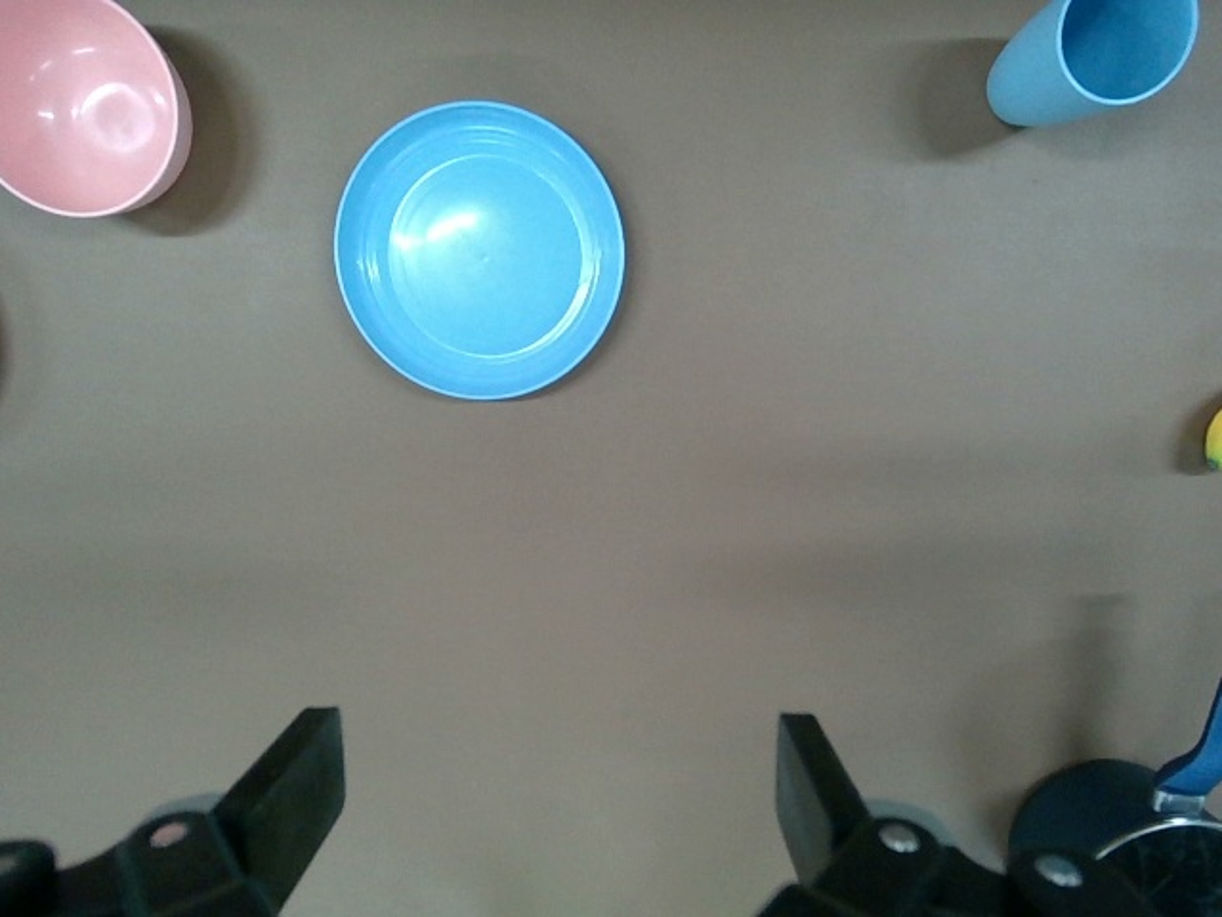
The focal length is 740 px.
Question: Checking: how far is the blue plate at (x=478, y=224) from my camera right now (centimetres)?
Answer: Around 51.8 centimetres.

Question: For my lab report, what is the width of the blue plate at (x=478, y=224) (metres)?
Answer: About 0.198 metres, judging by the image.

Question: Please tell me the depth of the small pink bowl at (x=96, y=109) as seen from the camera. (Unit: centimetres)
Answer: Estimated at 49.4 centimetres.

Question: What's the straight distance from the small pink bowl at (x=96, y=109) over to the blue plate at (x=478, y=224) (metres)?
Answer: Close to 0.265 metres.

